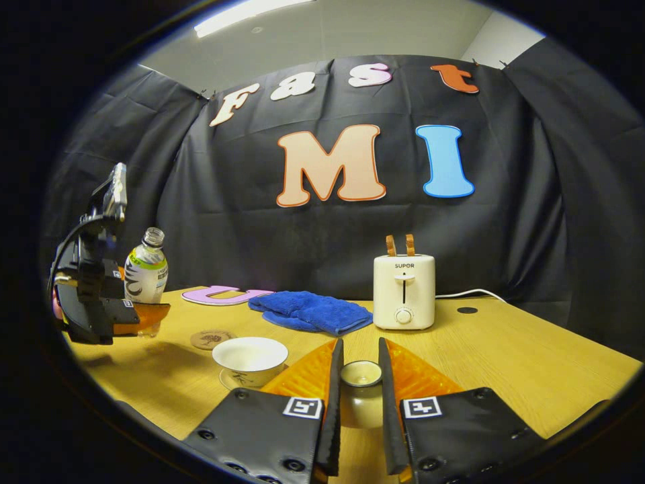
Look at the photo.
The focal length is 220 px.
Any cup in view? True or false? -> true
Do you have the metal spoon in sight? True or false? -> false
